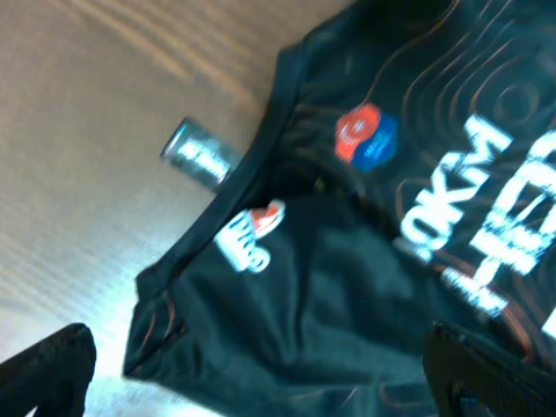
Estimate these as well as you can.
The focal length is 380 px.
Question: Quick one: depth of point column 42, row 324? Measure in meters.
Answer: Roughly 0.241 meters from the viewpoint.

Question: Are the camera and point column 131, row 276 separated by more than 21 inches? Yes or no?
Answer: No.

